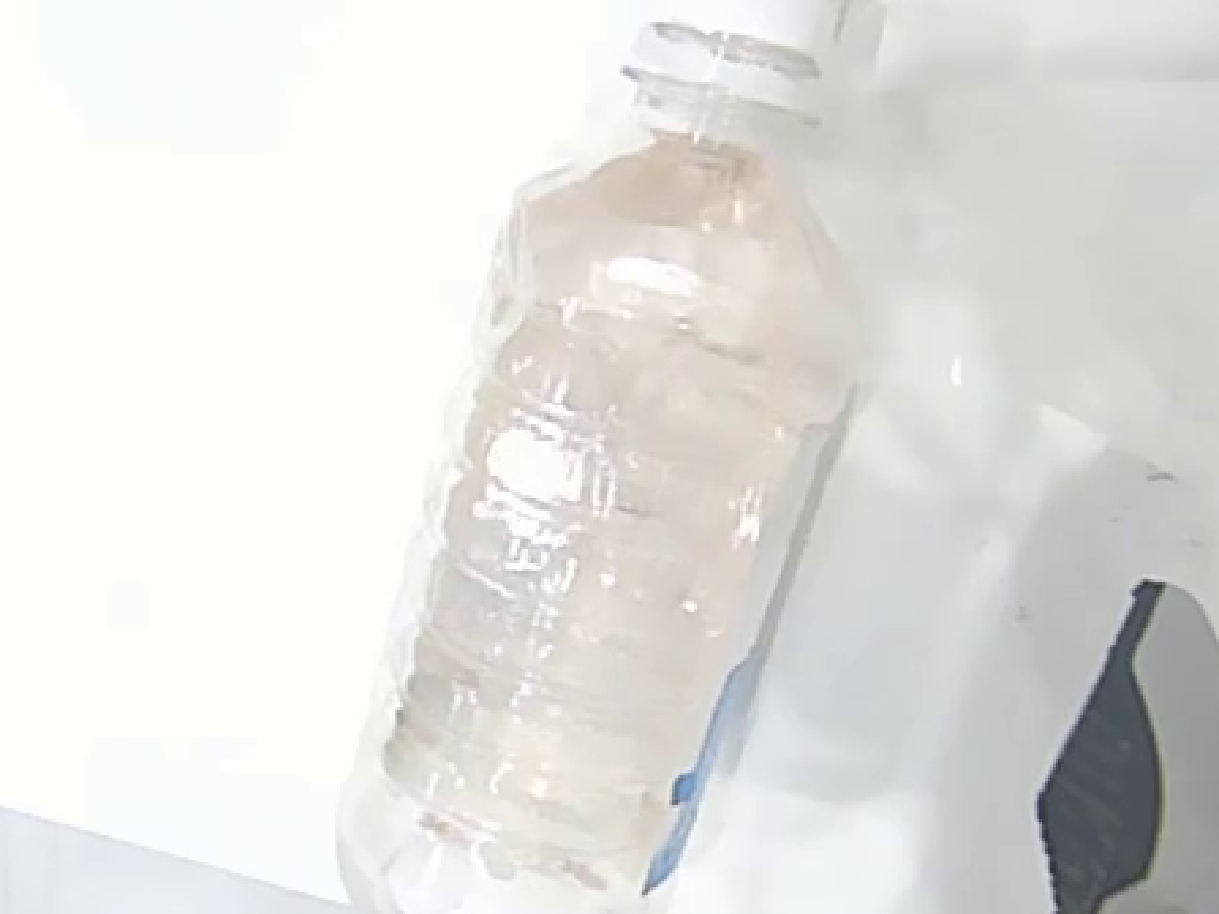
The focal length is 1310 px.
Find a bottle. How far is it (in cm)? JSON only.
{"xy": [670, 325], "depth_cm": 19.5}
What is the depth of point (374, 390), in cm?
26.9
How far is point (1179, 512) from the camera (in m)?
0.236
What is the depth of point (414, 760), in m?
0.228
